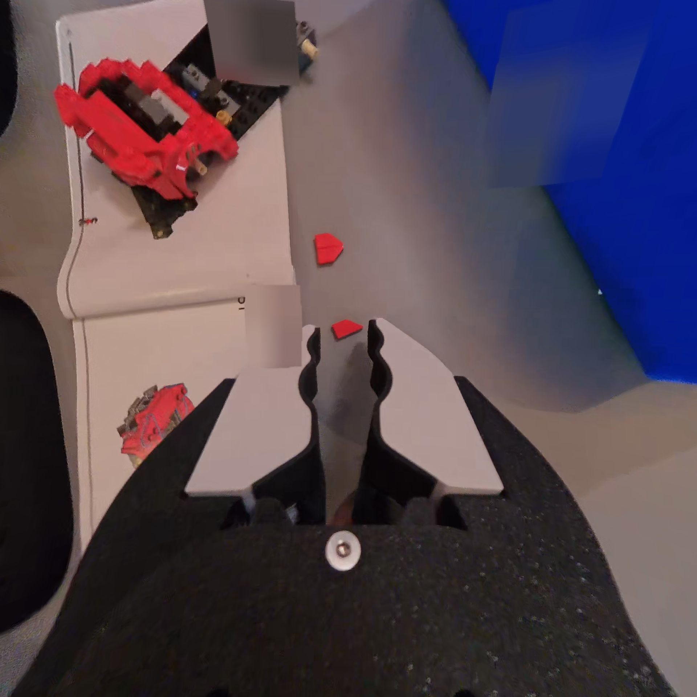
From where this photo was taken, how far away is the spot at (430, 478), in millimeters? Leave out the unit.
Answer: 64
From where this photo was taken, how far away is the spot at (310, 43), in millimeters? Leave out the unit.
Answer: 160
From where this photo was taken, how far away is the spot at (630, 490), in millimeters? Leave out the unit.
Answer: 145
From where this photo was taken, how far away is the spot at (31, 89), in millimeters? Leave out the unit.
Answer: 179
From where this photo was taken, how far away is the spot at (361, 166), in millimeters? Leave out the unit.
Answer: 165
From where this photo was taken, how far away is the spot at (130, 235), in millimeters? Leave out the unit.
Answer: 166
